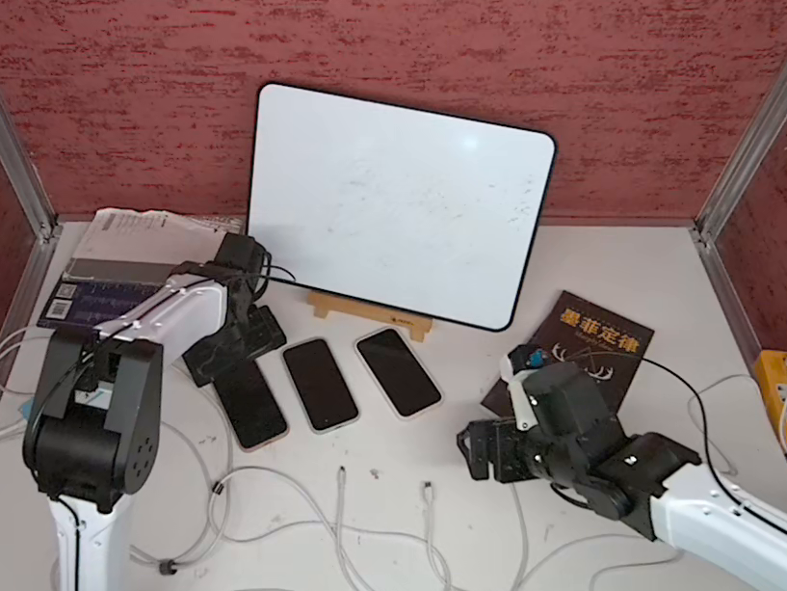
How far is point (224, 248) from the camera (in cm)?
86.5
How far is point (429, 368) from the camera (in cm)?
103.8
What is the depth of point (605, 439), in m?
0.66
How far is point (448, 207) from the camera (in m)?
0.97
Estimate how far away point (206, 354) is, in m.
0.93
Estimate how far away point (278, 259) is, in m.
1.02
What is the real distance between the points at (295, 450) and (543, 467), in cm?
36.8
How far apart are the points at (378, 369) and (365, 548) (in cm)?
25.8
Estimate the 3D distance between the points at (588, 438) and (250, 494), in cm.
45.4
